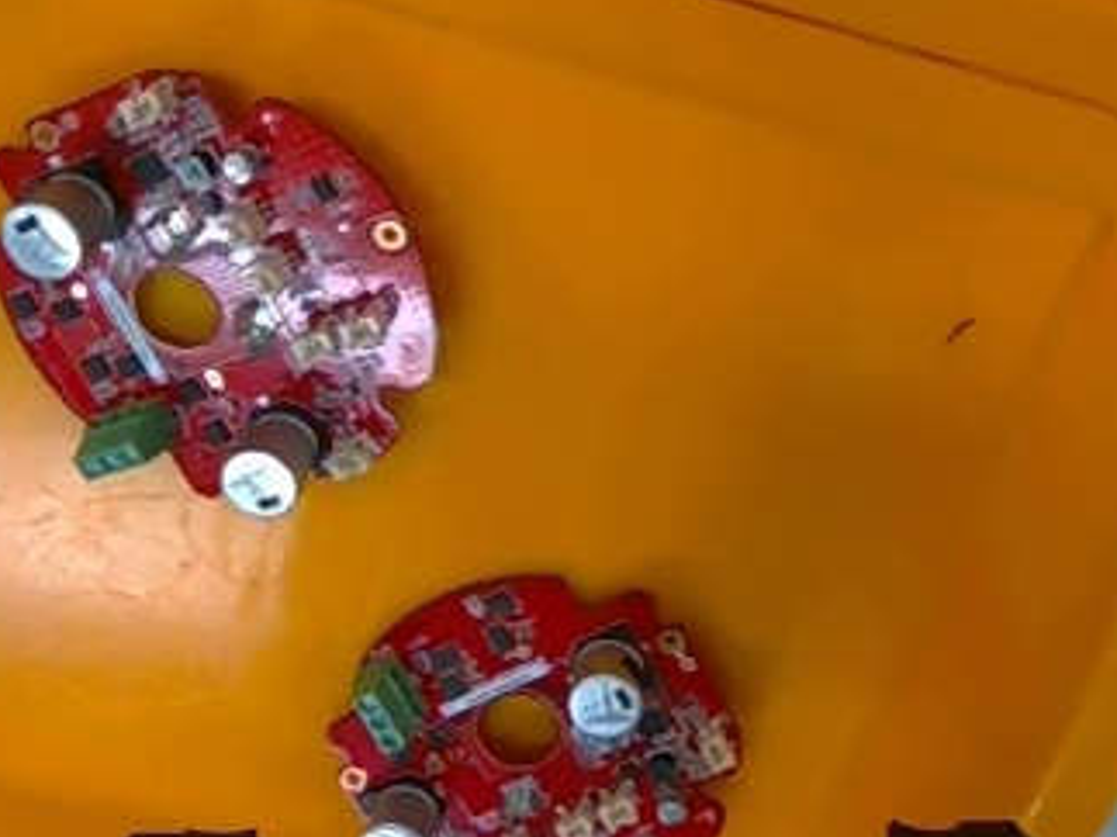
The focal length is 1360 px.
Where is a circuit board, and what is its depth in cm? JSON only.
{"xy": [631, 752], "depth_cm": 31.1}
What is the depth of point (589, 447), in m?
0.292
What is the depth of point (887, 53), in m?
0.195
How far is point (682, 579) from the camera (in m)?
0.305
